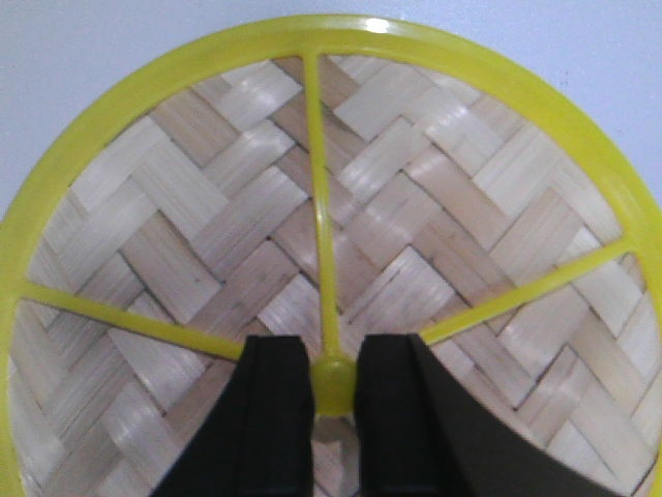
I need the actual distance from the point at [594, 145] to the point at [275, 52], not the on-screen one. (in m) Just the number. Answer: 0.101
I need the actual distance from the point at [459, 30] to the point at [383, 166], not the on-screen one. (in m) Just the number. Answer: 0.098
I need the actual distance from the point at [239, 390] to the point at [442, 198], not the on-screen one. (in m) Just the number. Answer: 0.081
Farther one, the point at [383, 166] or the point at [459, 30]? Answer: point at [459, 30]
